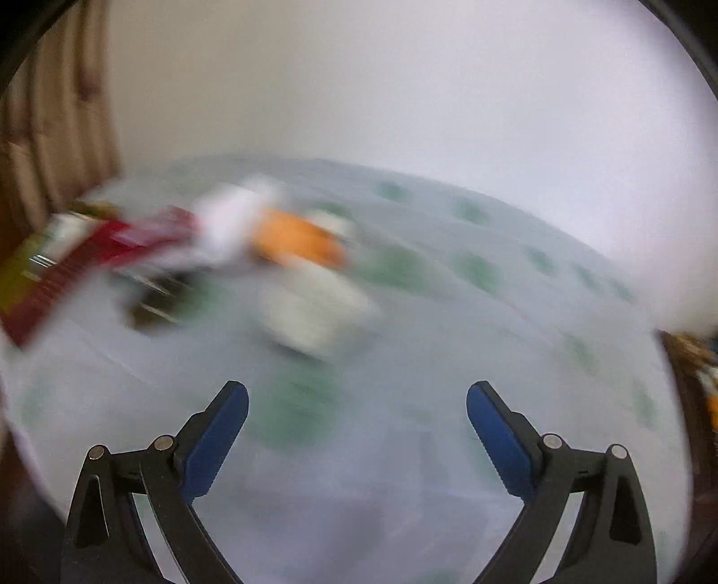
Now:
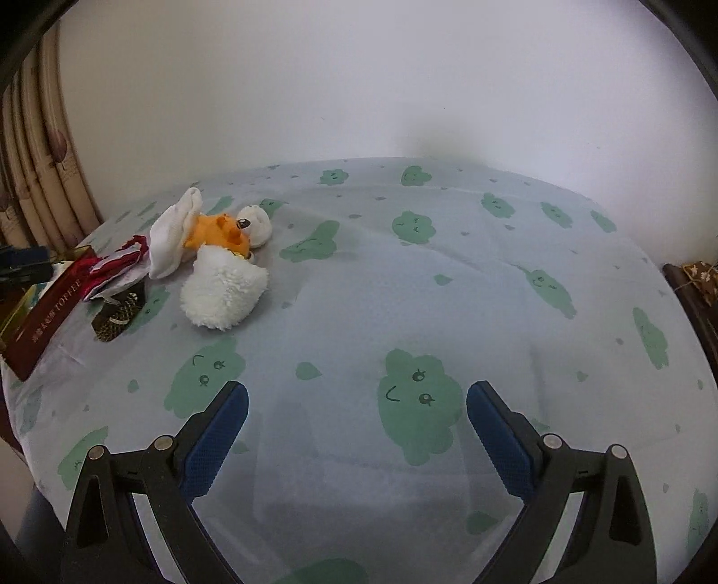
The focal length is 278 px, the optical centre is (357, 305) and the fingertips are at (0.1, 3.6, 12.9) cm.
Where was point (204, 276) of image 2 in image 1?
[297, 294]
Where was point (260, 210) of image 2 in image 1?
[347, 223]
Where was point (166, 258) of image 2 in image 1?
[228, 251]
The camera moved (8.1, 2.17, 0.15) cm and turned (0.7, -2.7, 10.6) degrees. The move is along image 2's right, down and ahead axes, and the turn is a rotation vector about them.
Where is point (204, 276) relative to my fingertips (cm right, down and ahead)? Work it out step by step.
Same point in image 1: (297, 294)
Lens distortion: too large to triangulate
Depth ≈ 17.5 cm
Right of the camera ≈ -10.8 cm
Down from the camera ≈ -2.0 cm
From the fingertips = (right, down, depth) − fingertips = (-10.8, -2.0, 17.5) − (0.1, 3.6, 12.9) = (-10.9, -5.6, 4.6) cm
Between the fingers? no
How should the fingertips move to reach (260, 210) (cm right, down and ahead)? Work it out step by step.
Same point in image 1: (347, 223)
Lens distortion: too large to triangulate
Depth ≈ 25.5 cm
Right of the camera ≈ -9.7 cm
Down from the camera ≈ -9.5 cm
From the fingertips = (right, down, depth) − fingertips = (-9.7, -9.5, 25.5) − (0.1, 3.6, 12.9) = (-9.8, -13.1, 12.6) cm
Between the fingers? no
